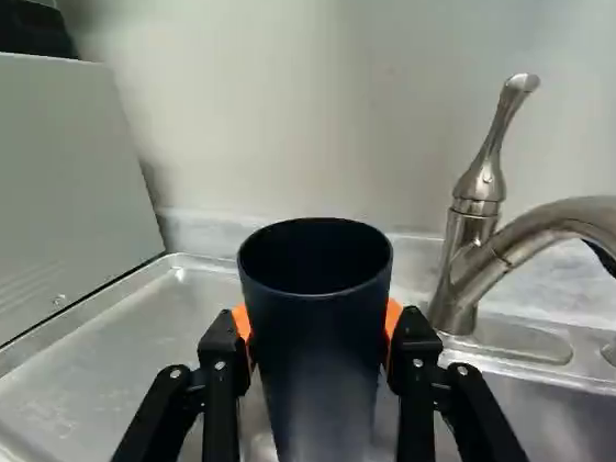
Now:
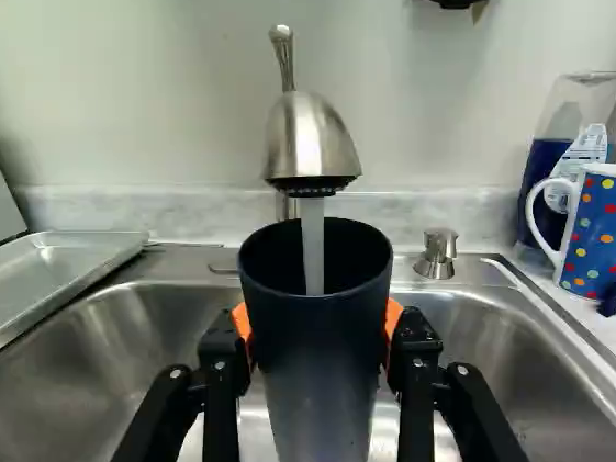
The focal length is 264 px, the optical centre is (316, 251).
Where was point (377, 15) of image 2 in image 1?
[592, 47]
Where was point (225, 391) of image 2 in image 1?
on the gripper
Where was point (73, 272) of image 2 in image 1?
[212, 303]
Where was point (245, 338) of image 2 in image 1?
on the gripper
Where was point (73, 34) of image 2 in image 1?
[230, 68]
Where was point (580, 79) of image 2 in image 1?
out of view
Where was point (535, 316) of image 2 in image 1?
out of view
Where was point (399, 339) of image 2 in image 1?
on the gripper
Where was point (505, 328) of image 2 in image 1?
out of view
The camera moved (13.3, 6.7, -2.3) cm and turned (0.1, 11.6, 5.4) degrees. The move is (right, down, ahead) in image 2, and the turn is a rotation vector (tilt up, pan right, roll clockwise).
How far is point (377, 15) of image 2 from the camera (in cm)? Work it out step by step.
Same point in image 1: (592, 47)
Lens distortion: too large to triangulate
Depth ≈ 33.8 cm
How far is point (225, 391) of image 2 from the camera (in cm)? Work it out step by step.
Same point in image 1: it moves with the camera, so can't triangulate
Depth ≈ 11.1 cm
